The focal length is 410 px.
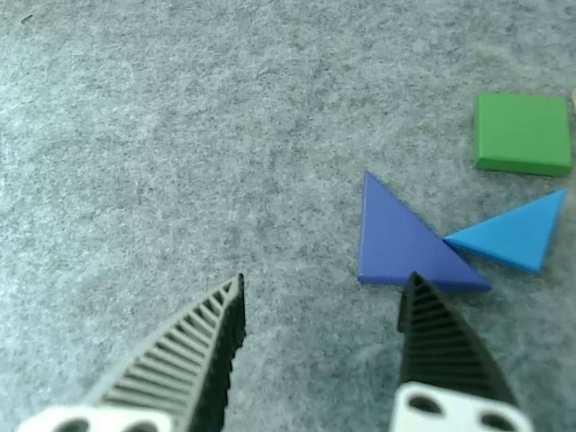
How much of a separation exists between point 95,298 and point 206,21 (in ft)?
0.48

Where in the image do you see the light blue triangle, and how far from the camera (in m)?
(513, 236), 0.134 m

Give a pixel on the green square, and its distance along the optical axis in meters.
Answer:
(522,131), 0.147 meters

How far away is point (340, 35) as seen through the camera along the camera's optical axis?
0.610 ft

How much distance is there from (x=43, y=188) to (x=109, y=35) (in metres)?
0.09

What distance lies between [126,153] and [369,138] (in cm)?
11.0

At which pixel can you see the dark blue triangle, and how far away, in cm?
(396, 243), 14.0 cm

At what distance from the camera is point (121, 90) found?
205 millimetres

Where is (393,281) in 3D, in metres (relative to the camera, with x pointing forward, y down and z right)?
(0.138, 0.021, 0.038)

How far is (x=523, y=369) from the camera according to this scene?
134 mm

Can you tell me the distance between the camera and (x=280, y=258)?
157mm

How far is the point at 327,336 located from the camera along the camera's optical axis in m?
0.15

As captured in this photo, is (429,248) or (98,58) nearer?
(429,248)

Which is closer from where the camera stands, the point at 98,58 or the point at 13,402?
the point at 13,402

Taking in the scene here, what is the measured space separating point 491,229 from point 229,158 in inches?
4.15

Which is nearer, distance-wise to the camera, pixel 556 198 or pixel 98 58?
pixel 556 198

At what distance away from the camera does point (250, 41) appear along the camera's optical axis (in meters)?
0.20

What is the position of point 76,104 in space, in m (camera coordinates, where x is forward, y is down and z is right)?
(0.208, -0.058, -0.104)

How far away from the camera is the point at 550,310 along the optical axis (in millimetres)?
137

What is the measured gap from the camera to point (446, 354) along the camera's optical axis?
0.09 meters
